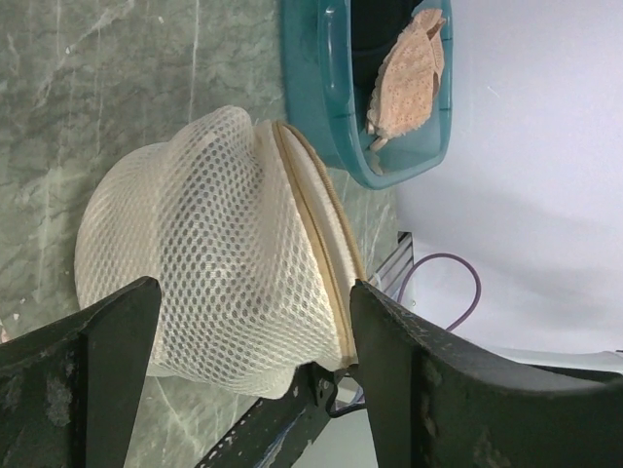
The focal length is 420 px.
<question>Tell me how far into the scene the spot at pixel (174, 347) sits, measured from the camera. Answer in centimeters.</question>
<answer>20.4 centimeters</answer>
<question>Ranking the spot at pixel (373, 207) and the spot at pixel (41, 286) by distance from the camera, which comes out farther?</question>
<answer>the spot at pixel (373, 207)</answer>
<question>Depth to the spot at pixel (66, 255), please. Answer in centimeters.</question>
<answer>23.7 centimeters</answer>
